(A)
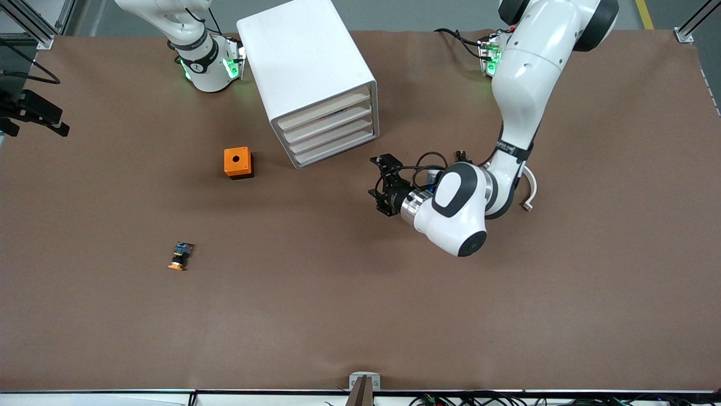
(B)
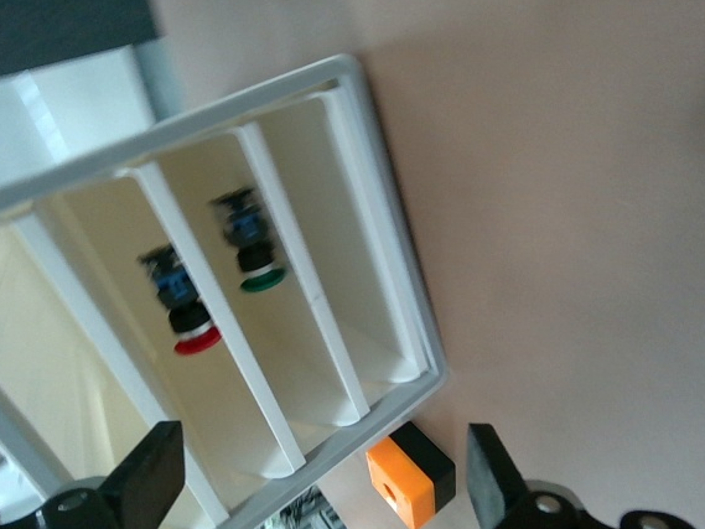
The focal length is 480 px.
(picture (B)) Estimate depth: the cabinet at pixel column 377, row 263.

~398 millimeters.

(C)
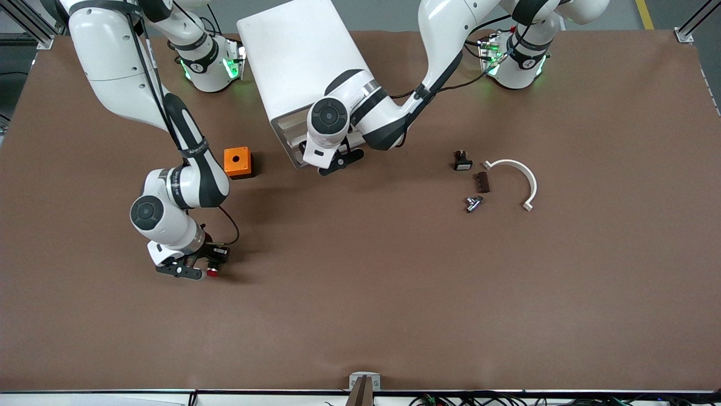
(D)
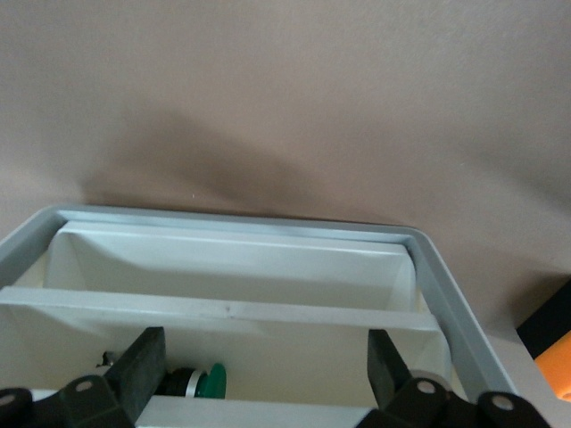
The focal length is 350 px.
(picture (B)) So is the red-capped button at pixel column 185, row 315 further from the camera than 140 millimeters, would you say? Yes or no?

Yes.

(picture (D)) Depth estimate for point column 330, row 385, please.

~222 millimeters.

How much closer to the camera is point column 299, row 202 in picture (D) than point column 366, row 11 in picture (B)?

50 millimeters.

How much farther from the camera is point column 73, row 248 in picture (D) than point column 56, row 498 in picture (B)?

145 millimeters.

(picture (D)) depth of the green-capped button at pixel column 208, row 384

~205 millimeters.

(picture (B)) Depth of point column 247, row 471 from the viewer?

~377 millimeters.

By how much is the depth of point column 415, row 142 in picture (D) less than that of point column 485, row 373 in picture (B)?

155 millimeters.

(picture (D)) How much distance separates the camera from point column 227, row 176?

~248 millimeters.

